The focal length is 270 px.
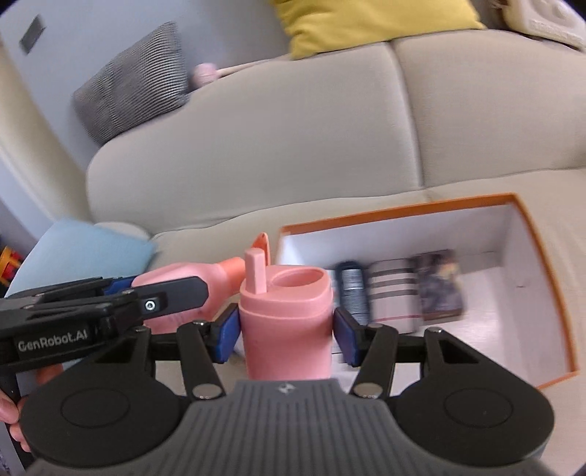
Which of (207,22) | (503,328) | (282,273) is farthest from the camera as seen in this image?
(207,22)

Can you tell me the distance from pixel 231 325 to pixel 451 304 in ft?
0.876

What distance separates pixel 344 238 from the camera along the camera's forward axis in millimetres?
314

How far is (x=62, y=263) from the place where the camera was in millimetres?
432

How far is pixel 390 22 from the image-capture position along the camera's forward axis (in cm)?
30.6

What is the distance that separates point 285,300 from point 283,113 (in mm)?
410

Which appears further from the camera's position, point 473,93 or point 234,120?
point 234,120

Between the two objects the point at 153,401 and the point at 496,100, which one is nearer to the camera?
the point at 153,401

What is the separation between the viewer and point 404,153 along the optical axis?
43.3 centimetres

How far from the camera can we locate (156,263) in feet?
1.861

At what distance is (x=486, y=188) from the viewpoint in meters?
0.385

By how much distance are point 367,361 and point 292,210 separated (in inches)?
17.95

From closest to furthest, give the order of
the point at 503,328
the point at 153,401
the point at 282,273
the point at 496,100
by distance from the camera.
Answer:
1. the point at 153,401
2. the point at 282,273
3. the point at 503,328
4. the point at 496,100

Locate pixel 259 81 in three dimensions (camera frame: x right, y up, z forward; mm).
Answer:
(-63, 291, 414)

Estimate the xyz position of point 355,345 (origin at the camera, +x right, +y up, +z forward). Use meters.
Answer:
(0.022, -0.035, 0.092)

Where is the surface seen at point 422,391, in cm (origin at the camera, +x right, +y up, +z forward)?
(3.0, -3.4, 5.4)

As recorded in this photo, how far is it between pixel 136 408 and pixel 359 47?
487 millimetres

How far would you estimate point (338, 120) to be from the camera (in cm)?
41.4

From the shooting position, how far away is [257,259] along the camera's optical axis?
0.370 ft

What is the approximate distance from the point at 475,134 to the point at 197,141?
53.1cm

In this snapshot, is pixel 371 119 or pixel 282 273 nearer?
pixel 282 273

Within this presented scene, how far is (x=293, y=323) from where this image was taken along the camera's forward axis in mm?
109

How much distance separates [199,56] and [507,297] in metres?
0.722
